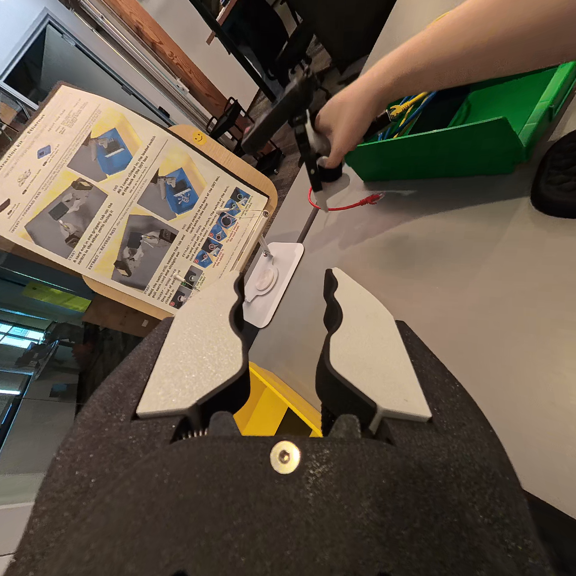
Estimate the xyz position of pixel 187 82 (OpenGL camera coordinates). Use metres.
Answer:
(-1.019, 2.071, -2.441)

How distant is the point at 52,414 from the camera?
369.8 cm

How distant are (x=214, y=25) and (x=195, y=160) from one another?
175.8 cm

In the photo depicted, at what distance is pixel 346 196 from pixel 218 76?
5.314 metres

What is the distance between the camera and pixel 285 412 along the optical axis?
417 mm

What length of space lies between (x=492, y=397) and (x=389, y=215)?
1.045 feet

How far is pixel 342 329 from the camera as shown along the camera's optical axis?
87 millimetres

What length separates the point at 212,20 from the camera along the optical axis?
57.89 inches

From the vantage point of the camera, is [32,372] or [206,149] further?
[32,372]

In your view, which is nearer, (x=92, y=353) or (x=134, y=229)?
(x=134, y=229)

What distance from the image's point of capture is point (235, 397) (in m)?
0.071

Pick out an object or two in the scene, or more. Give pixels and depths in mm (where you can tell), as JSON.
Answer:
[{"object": "instruction board", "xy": [140, 202], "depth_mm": 416}, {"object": "red cord", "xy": [343, 207]}, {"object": "green bin", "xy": [436, 156], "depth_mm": 360}, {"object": "yellow box", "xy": [274, 405], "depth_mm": 438}, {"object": "grey table", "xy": [436, 311], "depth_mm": 326}]

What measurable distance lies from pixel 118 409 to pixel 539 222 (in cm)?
43.1

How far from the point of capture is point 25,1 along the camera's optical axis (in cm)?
251.6

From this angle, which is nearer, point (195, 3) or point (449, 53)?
point (449, 53)

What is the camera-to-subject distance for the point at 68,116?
41.6cm

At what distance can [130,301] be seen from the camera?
414 millimetres

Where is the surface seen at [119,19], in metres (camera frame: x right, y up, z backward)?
(-1.451, 2.319, -2.086)
